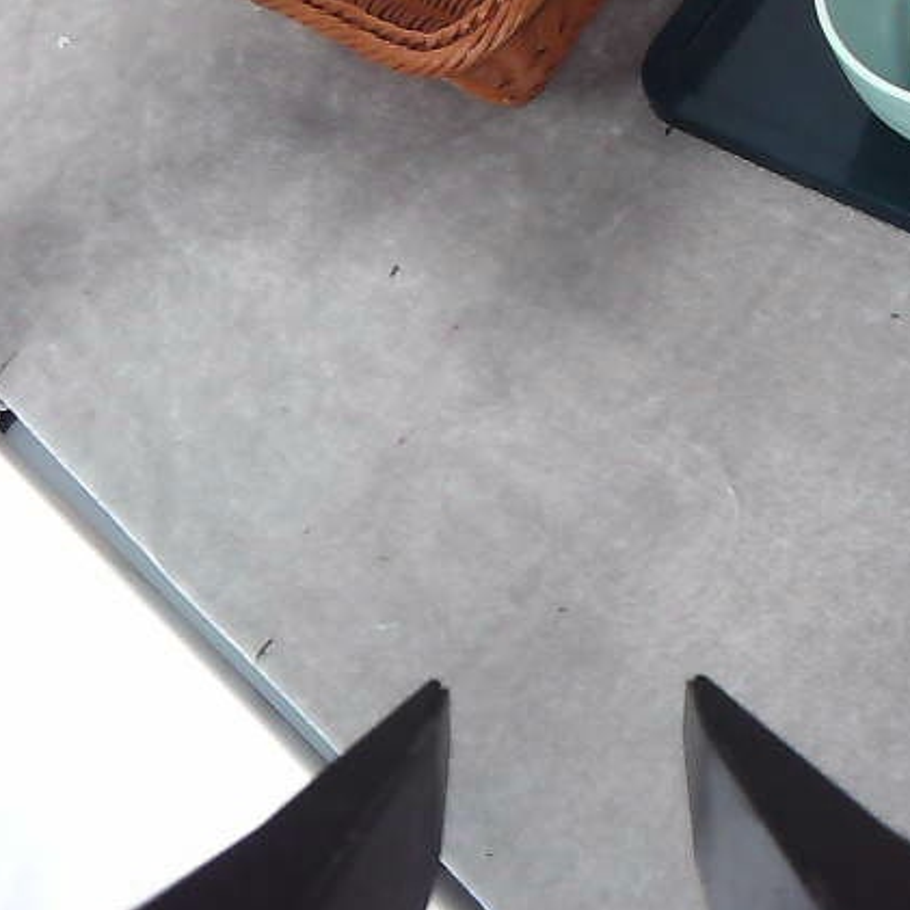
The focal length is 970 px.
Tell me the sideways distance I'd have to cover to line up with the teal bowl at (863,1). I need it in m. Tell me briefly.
Close to 0.095 meters right.
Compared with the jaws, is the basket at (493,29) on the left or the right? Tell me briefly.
My answer: left.
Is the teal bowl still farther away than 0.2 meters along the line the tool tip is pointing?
Yes
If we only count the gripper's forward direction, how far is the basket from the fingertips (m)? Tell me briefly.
Around 0.264 meters forward.
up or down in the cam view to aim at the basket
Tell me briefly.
Up, toward the basket.
